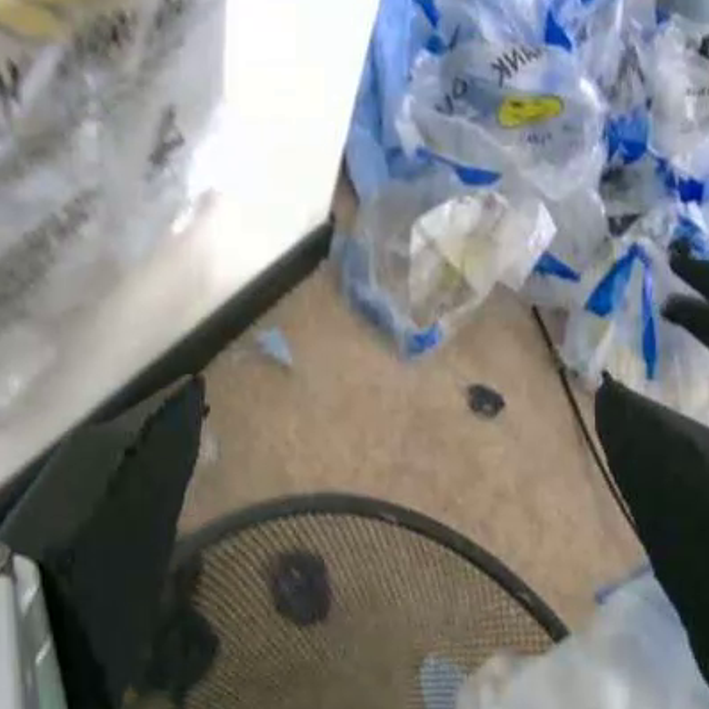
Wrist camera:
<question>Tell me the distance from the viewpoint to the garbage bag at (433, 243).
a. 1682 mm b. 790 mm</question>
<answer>b</answer>
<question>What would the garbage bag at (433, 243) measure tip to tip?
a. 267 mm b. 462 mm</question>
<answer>a</answer>
